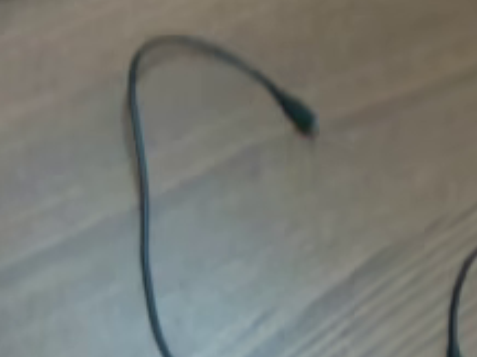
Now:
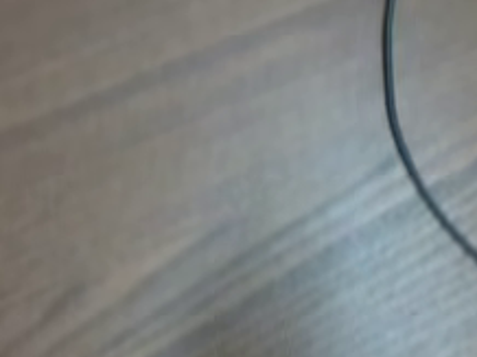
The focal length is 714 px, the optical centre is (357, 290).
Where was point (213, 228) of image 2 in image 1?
out of view
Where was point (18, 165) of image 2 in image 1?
out of view
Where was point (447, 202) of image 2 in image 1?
out of view
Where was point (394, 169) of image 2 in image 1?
out of view
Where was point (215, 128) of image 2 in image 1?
out of view
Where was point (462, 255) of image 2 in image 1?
out of view
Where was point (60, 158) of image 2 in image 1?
out of view
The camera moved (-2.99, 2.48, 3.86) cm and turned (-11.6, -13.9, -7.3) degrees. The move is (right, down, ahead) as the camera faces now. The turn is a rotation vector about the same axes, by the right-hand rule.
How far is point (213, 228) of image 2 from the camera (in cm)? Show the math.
Match in image 1: out of view, so can't triangulate
Estimated depth ≈ 37.9 cm
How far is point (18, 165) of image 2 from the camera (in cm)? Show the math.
Match in image 1: out of view, so can't triangulate
Estimated depth ≈ 37.4 cm
